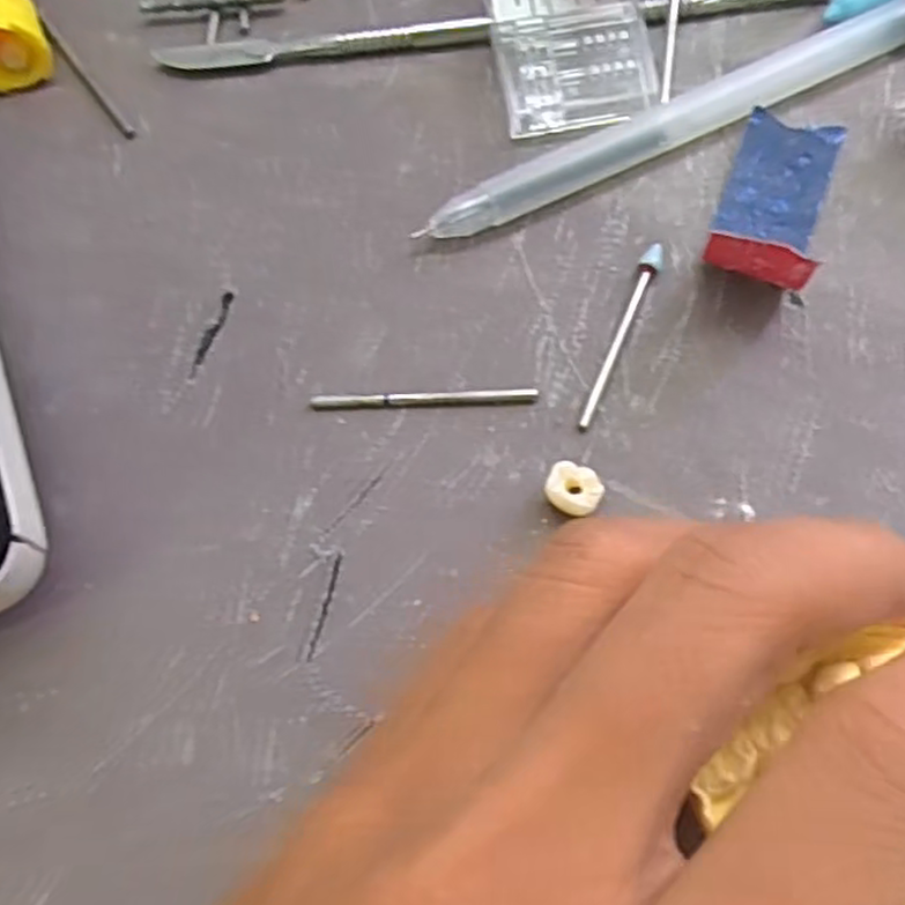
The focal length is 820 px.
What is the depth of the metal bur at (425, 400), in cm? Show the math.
Edge pixels: (309, 404), (540, 395)
Physical span ≈ 4.5 cm
Span in the image = √((540 - 309)² + (404 - 395)²) = 231 px
Distance from the camera = focal length × physical span / span in the image = 820 × 4.5 / 231 = 16.0 cm
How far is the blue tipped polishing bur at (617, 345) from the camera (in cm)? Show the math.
Edge pixels: (660, 244), (576, 429)
Physical span ≈ 4.0 cm
Span in the image = √((660 - 576)² + (429 - 244)²) = 203 px
Distance from the camera = focal length × physical span / span in the image = 820 × 4.0 / 203 = 16.2 cm
